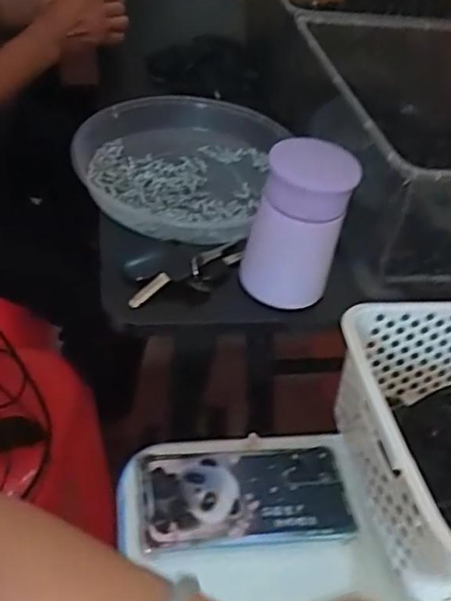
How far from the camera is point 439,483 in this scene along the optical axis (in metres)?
0.527

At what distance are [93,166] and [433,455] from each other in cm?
41.9

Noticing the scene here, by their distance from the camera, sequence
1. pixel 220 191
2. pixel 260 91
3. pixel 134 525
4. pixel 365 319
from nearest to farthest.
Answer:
pixel 134 525 < pixel 365 319 < pixel 220 191 < pixel 260 91

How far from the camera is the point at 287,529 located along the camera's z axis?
48.5 cm

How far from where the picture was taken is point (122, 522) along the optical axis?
0.478 metres

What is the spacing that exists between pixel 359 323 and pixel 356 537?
16.4cm

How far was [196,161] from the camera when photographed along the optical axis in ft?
2.191

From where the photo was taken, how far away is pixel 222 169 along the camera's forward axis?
0.674 meters

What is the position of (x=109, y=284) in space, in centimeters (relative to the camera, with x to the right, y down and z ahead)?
(-9.7, -1.4, 50.5)

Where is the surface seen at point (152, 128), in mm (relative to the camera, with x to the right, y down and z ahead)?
(-87, -203, 703)

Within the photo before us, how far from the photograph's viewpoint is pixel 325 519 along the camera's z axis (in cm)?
49.4

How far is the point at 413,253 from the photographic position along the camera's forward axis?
572 millimetres

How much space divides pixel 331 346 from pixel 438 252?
0.151m

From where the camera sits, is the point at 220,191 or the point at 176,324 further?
the point at 220,191

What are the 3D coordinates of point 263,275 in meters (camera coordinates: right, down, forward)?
(0.031, -0.022, 0.515)

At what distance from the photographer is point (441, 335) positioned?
56.2 centimetres

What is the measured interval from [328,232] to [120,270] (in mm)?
175

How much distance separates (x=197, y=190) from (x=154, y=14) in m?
0.723

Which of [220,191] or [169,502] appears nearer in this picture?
[169,502]

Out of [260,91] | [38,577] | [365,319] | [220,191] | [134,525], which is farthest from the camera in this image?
[260,91]

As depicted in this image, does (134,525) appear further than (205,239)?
No

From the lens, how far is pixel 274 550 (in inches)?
18.89

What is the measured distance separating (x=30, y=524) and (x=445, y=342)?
0.385m
